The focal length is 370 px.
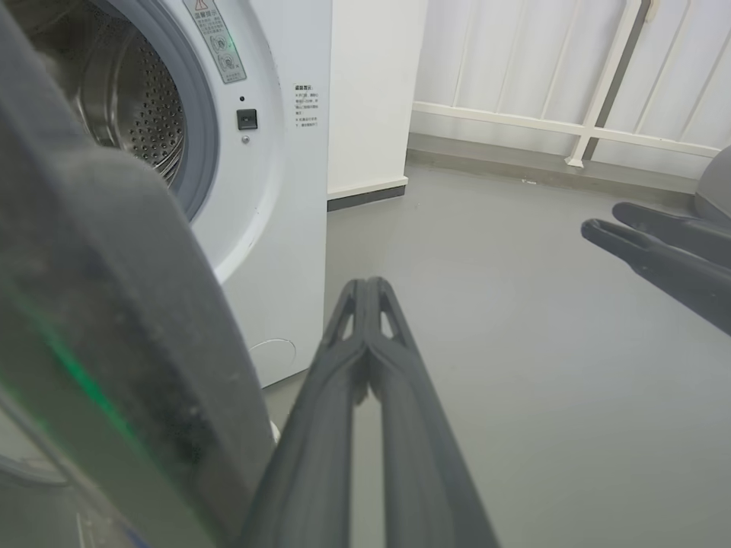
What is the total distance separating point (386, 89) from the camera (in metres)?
1.16

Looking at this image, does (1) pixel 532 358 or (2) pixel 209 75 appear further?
(1) pixel 532 358

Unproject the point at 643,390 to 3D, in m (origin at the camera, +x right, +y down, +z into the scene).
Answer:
(0.575, 0.244, 0.741)

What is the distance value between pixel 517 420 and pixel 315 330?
0.41 m

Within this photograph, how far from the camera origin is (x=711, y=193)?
132.5cm

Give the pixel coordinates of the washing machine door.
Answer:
(51, 304)

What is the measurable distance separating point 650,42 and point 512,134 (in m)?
0.63

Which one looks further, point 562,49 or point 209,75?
point 562,49

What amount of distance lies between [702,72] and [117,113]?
6.619 ft

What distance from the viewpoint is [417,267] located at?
1055mm

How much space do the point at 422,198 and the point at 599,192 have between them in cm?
83.2

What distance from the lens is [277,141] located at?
1.465ft

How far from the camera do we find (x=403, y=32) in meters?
1.08

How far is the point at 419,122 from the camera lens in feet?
6.10

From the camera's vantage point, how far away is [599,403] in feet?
2.35

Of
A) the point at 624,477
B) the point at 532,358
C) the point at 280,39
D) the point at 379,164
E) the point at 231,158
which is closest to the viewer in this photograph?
the point at 280,39

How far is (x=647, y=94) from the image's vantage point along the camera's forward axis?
4.895ft

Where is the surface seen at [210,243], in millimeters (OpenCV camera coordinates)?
(-195, -38, 478)
